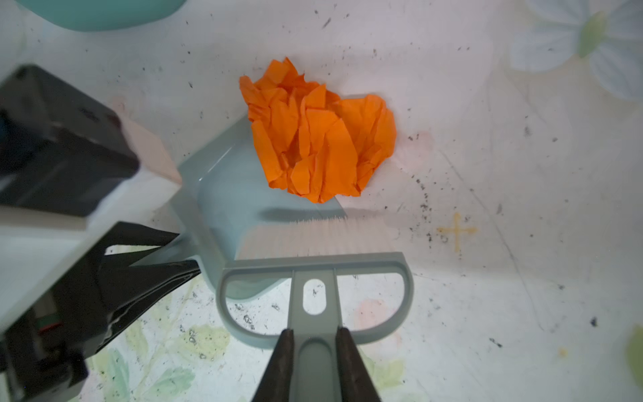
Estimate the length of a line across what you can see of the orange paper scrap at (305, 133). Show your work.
Real size ≈ 10.7 cm
Edges: (248, 109), (379, 165)
Size in pixels = sqrt((379 - 248)^2 + (165 - 109)^2) = 142 px
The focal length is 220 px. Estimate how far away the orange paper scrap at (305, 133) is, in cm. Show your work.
Depth = focal length * real size / size in pixels = 220 * 10.7 / 142 = 16.6 cm
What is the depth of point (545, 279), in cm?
15.1
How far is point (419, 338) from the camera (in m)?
0.16
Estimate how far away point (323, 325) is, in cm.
9.3
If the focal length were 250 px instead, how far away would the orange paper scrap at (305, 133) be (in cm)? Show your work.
Depth = focal length * real size / size in pixels = 250 * 10.7 / 142 = 18.8 cm
